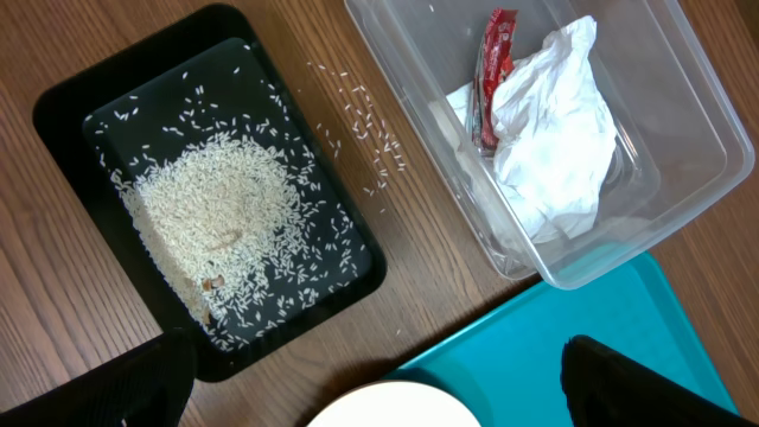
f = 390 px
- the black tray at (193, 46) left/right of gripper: left
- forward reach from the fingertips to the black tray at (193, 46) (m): 0.30
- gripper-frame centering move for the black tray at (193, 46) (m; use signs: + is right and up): -0.17, 0.06
